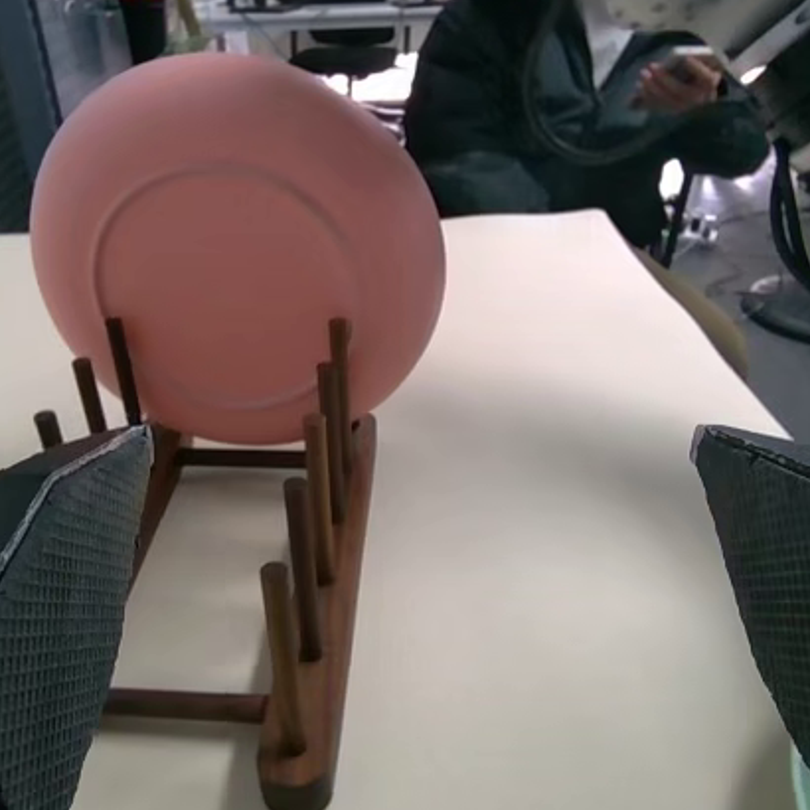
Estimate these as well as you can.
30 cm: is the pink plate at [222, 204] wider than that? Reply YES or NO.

NO

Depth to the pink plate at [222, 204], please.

Roughly 31.8 cm

